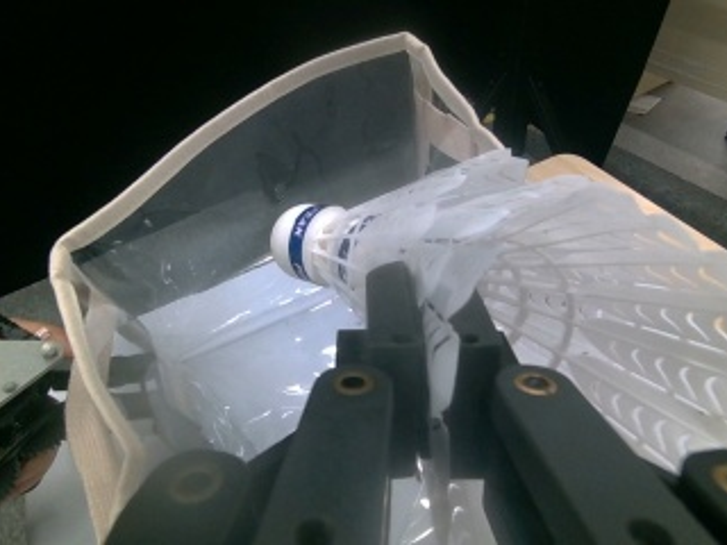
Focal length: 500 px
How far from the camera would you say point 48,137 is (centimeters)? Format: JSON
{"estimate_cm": 103.5}
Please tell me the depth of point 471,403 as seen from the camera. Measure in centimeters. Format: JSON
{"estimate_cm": 7.6}
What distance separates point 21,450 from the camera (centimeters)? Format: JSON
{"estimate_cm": 23.3}
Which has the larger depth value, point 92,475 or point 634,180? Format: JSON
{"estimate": "point 634,180"}
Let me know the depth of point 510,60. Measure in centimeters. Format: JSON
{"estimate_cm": 139.3}
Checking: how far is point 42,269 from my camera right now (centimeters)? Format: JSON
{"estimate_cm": 123.8}
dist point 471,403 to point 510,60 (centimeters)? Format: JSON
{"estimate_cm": 151.2}
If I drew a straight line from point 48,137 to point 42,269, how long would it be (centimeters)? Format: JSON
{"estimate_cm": 37.1}
